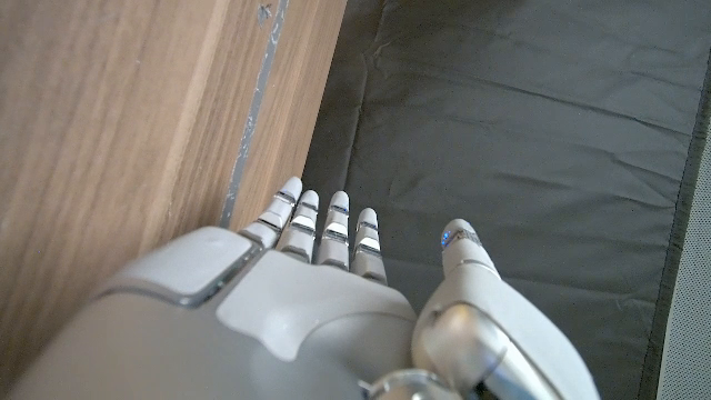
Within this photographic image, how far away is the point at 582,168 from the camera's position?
1.768ft

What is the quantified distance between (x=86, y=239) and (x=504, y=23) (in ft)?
2.398

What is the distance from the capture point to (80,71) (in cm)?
9.3

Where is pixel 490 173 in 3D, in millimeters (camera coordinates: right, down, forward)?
(279, -69, 526)

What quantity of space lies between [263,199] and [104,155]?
0.668 feet

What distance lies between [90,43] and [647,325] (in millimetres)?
921

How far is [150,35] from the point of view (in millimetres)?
116

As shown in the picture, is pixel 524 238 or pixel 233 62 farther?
pixel 524 238

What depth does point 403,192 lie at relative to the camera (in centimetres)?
51.4

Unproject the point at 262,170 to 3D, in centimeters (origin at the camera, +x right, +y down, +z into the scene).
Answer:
(-11.3, -4.1, 28.7)

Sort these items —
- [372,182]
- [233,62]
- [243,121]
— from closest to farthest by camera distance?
1. [233,62]
2. [243,121]
3. [372,182]

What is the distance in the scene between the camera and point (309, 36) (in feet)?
1.107

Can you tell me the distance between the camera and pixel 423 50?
0.535 m

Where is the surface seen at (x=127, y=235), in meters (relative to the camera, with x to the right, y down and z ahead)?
(-0.121, 0.013, 0.129)

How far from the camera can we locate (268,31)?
22.5cm

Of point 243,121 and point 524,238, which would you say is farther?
point 524,238

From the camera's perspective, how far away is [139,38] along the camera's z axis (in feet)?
0.365

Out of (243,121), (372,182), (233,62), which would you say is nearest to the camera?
(233,62)

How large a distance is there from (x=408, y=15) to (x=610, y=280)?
70.1 centimetres

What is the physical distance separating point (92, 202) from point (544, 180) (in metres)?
0.672

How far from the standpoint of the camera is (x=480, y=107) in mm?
530

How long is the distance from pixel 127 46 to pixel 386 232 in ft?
1.460
